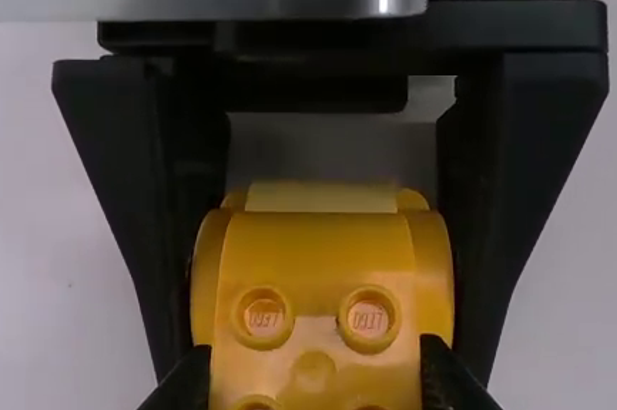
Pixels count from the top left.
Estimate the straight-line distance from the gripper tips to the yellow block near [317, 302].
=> approximately 0.6 in
